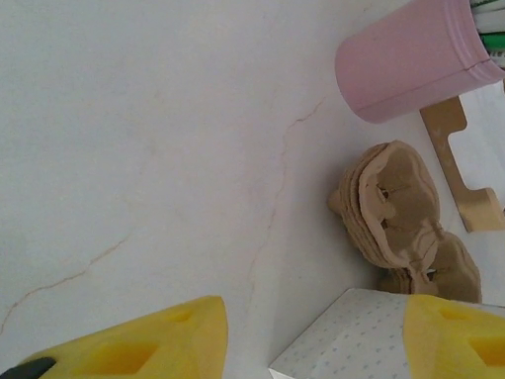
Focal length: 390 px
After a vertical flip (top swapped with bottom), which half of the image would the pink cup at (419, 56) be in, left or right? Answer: Right.
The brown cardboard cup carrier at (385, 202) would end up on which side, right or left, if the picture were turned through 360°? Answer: Right.
